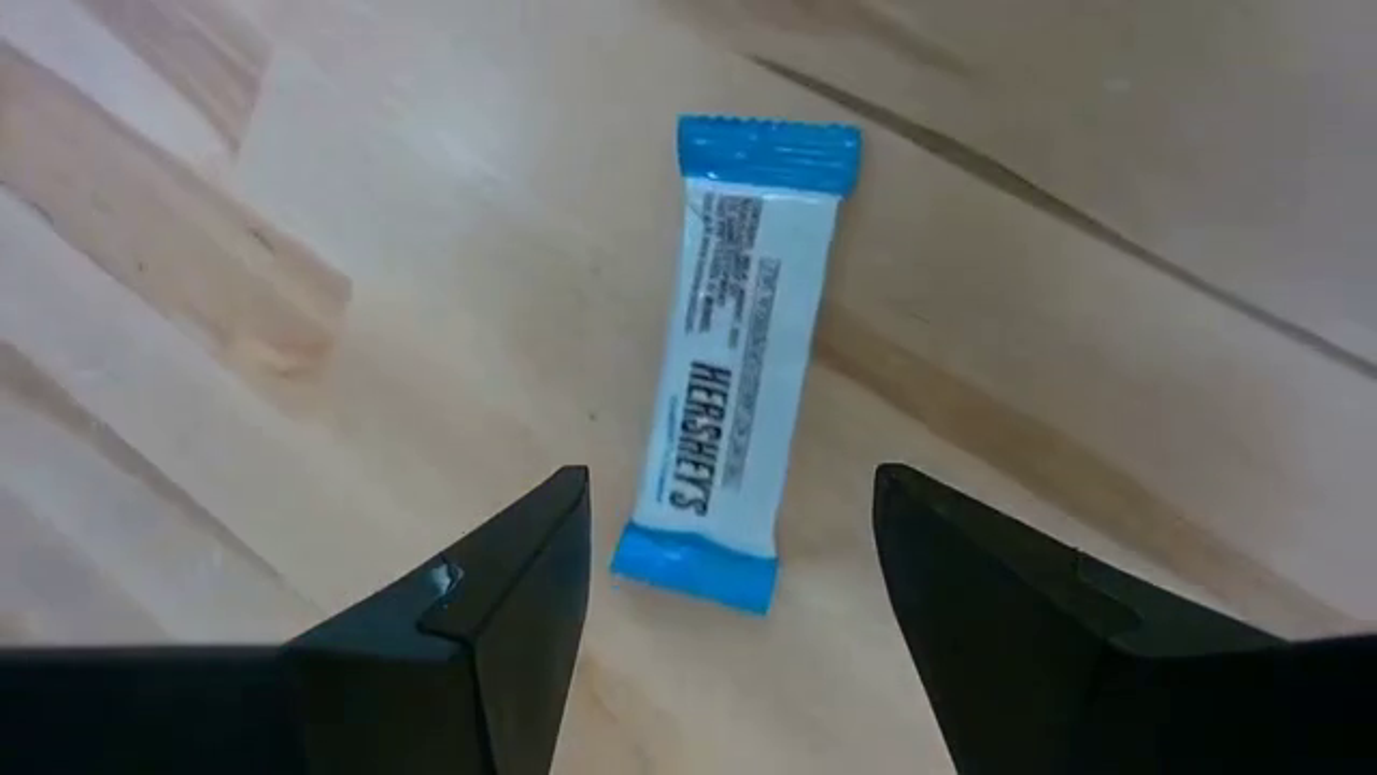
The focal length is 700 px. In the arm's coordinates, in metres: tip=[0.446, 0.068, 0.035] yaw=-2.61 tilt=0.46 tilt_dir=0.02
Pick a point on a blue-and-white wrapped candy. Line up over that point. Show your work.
Blue-and-white wrapped candy: pixel (732, 354)
Spot straight below the gripper: (807, 452)
Offset right in the image ≈ -0.013 m
Offset up in the image ≈ 0.021 m
Image right, in the arm's axes = (cos(yaw), sin(yaw)) = (cos(-2.61), sin(-2.61)) = (-0.862, -0.507)
Image up, in the arm's axes = (-sin(yaw), cos(yaw)) = (0.507, -0.862)
Move = offset right × image right + offset up × image up = -0.013 × (-0.862, -0.507) + 0.021 × (0.507, -0.862) = (0.022, -0.012) m
Target = tip + move = (0.446, 0.068) + (0.022, -0.012) = (0.468, 0.056) m
Distance to move = √(0.022² + (-0.012)²) = 0.025 m
Already lined up (within 0.02 m)? 0.025 ≥ 0.02, so no
